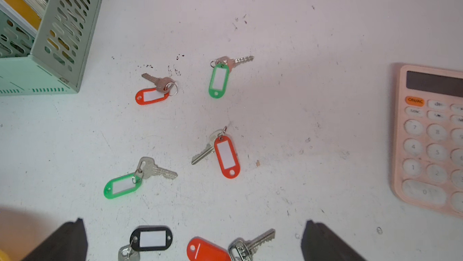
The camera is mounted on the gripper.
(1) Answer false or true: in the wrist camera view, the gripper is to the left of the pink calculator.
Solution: true
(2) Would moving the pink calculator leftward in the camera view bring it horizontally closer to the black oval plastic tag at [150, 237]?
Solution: yes
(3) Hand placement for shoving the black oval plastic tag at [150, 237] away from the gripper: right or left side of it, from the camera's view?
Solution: right
